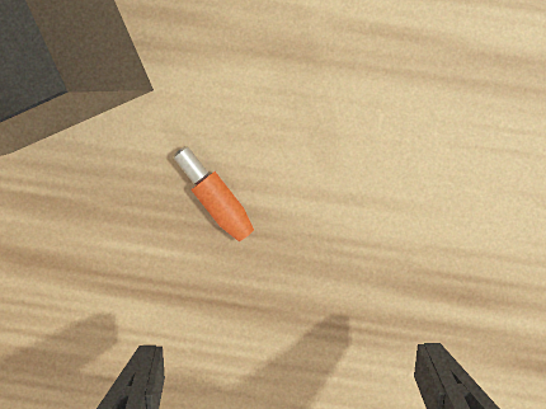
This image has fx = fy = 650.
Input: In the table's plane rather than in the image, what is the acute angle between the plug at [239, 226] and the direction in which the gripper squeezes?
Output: Approximately 52 degrees
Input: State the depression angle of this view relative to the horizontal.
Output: Approximately 80 degrees
